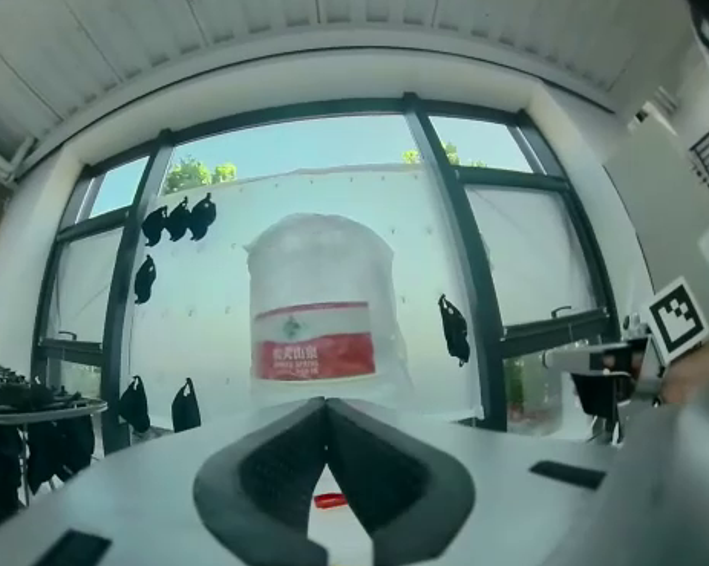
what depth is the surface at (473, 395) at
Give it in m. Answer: roughly 0.876 m
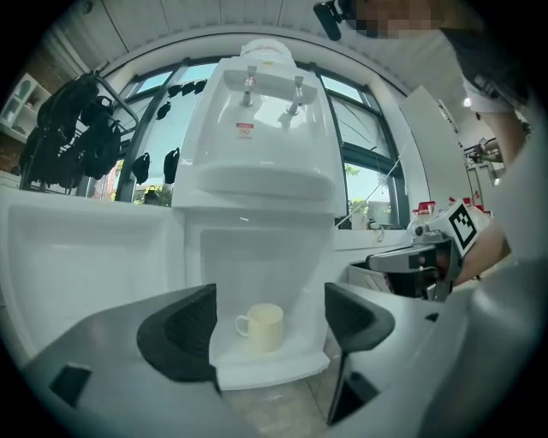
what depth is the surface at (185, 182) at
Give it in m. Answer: roughly 0.163 m
